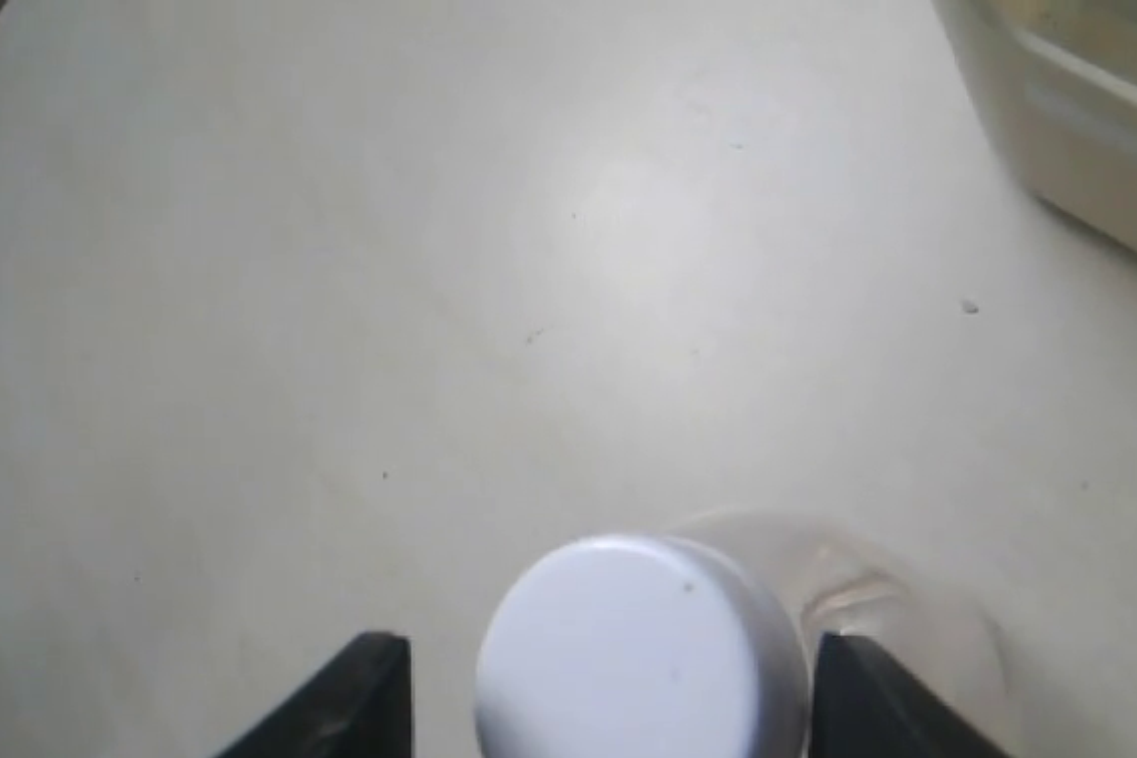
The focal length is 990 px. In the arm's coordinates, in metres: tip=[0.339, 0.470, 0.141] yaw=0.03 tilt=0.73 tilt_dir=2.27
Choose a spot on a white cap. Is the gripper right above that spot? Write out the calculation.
White cap: at (636, 690)
Going straight down, the gripper lands at: (615, 702)
Offset right in the picture ~ 0.007 m
Offset up in the picture ~ 0.002 m
Picture right, in the arm's axes = (cos(yaw), sin(yaw)) = (cos(0.03), sin(0.03)) = (1.000, 0.030)
Picture up, in the arm's axes = (-sin(yaw), cos(yaw)) = (-0.030, 1.000)
Move = offset right * picture right + offset up * picture up = 0.007 * (1.000, 0.030) + 0.002 * (-0.030, 1.000) = (0.007, 0.002) m
New position = tip + move = (0.339, 0.470) + (0.007, 0.002) = (0.346, 0.472) m
Length of the move = sqrt(0.007**2 + 0.002**2) = 0.007 m
Lined up (within 0.02 m)? 0.007 < 0.02, so yes
